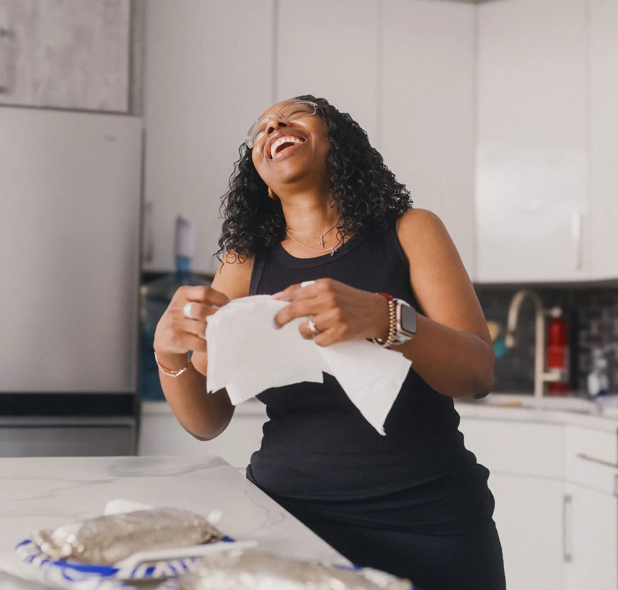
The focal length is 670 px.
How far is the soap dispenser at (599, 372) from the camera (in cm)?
258.0
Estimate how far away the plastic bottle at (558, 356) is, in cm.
273.2
